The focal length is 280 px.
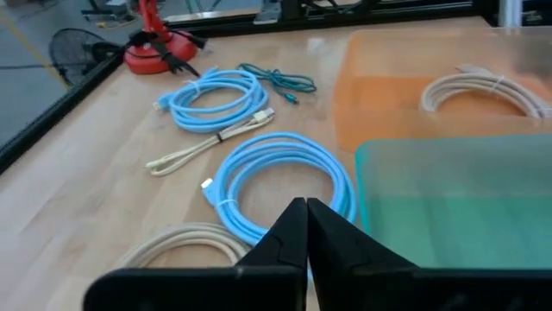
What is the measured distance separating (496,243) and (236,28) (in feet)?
2.062

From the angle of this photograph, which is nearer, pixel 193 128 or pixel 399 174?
pixel 399 174

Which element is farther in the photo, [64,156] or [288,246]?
[64,156]

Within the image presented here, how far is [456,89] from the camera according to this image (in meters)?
0.376

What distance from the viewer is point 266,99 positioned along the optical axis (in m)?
0.423

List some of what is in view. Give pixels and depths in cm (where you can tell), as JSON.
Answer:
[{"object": "blue coil", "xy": [285, 176], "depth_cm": 32.1}, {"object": "loose beige cable", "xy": [201, 149]}]

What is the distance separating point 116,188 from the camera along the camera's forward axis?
34.6 cm

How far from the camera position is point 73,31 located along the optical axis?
6.715 ft

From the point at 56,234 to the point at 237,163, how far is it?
215 millimetres

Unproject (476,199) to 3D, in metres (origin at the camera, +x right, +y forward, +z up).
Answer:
(0.188, 0.262, -0.039)

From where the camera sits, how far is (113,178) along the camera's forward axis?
36.1cm

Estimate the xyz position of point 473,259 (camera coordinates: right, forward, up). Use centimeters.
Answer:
(15.9, 22.5, -8.2)

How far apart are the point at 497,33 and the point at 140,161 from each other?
509mm

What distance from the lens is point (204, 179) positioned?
1.104 ft

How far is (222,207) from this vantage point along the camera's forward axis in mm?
272

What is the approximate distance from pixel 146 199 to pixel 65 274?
10.0 centimetres

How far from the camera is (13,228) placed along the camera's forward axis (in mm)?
322

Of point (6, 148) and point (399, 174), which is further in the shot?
point (6, 148)
